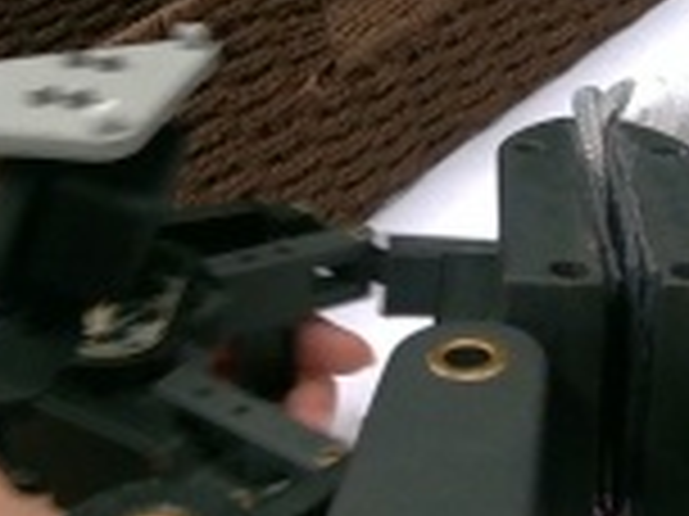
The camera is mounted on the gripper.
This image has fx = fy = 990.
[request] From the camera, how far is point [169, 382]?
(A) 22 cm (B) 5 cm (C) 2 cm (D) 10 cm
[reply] A
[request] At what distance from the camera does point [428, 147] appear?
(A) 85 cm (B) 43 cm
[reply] B
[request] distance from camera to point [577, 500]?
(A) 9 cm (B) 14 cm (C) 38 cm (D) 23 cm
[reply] A
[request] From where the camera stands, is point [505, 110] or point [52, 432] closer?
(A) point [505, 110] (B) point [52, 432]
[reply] B
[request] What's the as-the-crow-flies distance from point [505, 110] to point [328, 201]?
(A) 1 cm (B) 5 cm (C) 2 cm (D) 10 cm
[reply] D
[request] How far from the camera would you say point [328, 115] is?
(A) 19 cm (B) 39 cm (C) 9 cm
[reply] B
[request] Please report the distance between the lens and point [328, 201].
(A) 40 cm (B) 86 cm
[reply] A
